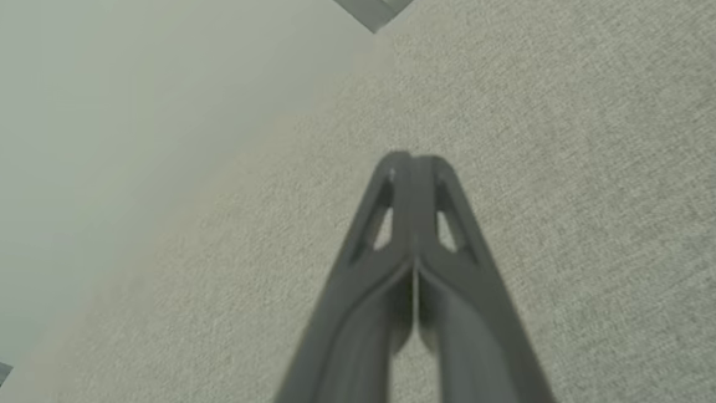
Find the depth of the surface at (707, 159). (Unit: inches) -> Around 7.2 inches.
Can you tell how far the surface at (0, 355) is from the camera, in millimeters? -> Around 1120 millimeters.
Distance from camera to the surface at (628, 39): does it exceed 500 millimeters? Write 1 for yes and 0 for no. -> 0
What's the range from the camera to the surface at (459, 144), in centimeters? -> Around 27.5 centimeters.
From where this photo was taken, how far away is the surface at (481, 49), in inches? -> Around 11.8 inches.
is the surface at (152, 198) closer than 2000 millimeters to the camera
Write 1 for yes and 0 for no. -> 1
